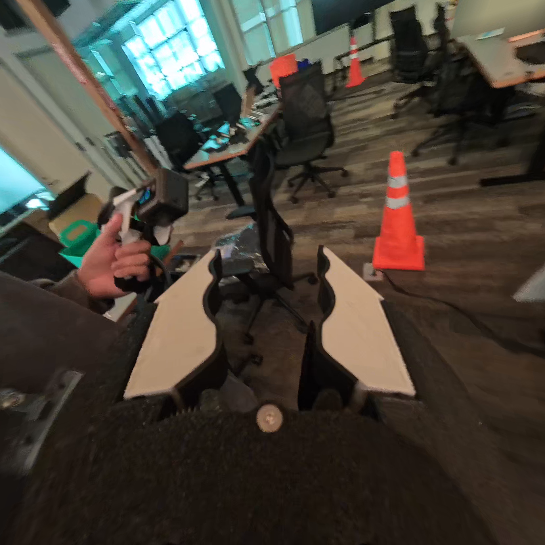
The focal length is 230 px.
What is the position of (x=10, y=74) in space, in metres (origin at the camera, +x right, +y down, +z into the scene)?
(-4.021, -3.043, 3.515)

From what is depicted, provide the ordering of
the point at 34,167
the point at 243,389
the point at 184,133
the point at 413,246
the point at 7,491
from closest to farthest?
the point at 7,491, the point at 243,389, the point at 413,246, the point at 184,133, the point at 34,167

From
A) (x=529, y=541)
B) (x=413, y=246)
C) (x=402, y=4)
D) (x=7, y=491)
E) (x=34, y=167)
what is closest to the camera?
(x=7, y=491)

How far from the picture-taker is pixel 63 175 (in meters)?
4.117

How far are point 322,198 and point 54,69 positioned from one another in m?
5.360

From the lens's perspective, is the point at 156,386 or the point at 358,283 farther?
the point at 358,283

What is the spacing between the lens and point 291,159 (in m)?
2.186

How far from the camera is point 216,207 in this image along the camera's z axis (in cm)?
310.9

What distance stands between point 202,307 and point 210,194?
147.45 inches

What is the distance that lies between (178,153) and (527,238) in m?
3.394

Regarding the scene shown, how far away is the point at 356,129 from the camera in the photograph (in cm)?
327.0

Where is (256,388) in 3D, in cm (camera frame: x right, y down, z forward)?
(-9.5, 67.7, 133.6)

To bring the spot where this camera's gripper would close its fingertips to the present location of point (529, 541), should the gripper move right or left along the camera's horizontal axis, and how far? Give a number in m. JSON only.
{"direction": "right", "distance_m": 0.814}

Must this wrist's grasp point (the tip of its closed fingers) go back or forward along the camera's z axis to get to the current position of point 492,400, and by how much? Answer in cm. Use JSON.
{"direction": "forward", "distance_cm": 81.2}

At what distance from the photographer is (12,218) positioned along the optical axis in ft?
11.844

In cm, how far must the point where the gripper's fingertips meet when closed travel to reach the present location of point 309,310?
145.4

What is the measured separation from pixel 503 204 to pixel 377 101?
3099mm

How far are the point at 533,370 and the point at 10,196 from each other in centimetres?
607.2

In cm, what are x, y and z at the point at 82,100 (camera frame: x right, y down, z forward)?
(-361.3, -327.3, 435.4)

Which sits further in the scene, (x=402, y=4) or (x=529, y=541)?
(x=402, y=4)

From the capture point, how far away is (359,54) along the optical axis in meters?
4.920

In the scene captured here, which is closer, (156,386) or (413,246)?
(156,386)

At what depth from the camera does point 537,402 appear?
914 millimetres

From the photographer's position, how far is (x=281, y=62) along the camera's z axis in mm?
3333

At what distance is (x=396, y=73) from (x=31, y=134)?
5.568 meters

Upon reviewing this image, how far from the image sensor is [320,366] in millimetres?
72

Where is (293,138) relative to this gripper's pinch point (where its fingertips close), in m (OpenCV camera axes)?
(0.226, -1.412, 2.286)
